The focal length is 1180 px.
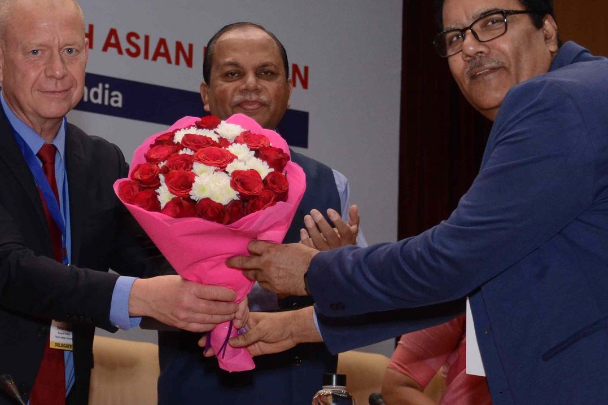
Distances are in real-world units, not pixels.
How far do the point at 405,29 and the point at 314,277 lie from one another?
3884 millimetres

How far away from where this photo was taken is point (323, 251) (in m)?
2.17

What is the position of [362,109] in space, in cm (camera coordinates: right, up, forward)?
(26, 42, 532)

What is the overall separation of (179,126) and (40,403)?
0.64 metres

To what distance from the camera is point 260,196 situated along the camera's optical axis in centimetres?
212

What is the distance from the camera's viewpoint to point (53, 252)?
2.53m

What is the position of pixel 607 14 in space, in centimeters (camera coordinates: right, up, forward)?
(160, 100, 629)

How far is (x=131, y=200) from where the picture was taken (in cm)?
218

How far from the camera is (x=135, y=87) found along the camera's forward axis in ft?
15.4

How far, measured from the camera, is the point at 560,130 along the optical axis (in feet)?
5.38

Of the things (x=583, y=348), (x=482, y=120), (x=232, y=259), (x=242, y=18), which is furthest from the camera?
(x=482, y=120)

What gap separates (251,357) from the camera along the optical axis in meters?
2.50

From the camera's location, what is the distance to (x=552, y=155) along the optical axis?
1628 millimetres

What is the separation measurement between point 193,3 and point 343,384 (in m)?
2.91

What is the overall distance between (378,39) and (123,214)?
2.91 m

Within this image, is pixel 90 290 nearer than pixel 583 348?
No

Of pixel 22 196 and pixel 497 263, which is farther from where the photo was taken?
pixel 22 196

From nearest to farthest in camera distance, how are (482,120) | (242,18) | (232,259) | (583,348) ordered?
(583,348)
(232,259)
(242,18)
(482,120)

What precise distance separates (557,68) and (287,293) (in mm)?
681

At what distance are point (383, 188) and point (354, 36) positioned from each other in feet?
2.29

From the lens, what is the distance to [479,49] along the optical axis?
206 centimetres

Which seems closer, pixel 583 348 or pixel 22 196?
pixel 583 348

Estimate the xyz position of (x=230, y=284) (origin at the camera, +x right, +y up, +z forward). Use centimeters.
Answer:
(-15, -17, 236)
